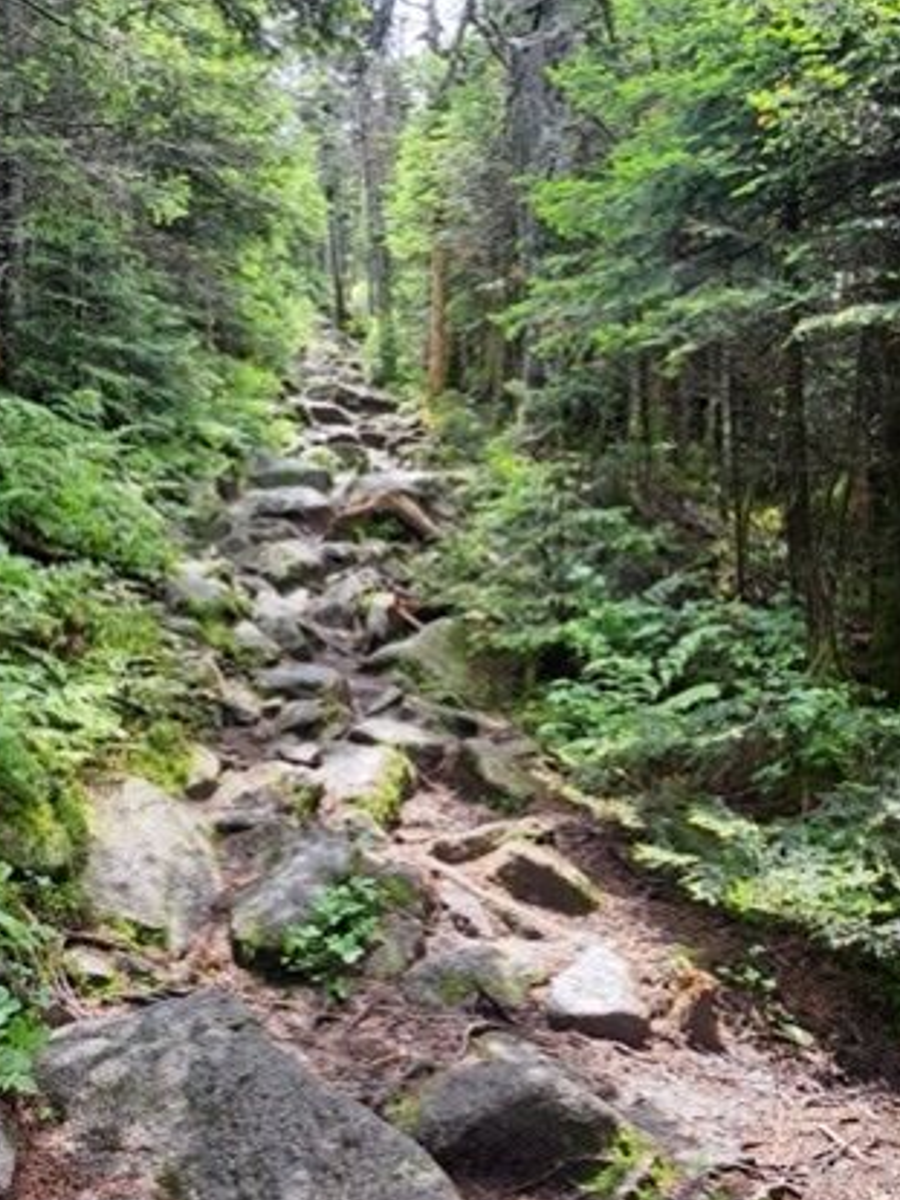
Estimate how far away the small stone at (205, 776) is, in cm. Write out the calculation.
Edge pixels: (201, 744), (201, 800)
Actual span ≈ 36.9 cm
Span in the image = 800 − 744 = 56 px
Focal length ≈ 1160 px
Distance from the camera = focal length × actual span ÷ span in the image = 1160 × 36.9 ÷ 56 = 764.4 cm
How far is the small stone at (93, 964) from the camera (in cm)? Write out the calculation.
Edge pixels: (64, 964), (117, 964)
Actual span ≈ 23.2 cm
Span in the image = 117 − 64 = 53 px
Distance from the camera = focal length × actual span ÷ span in the image = 1160 × 23.2 ÷ 53 = 507.8 cm
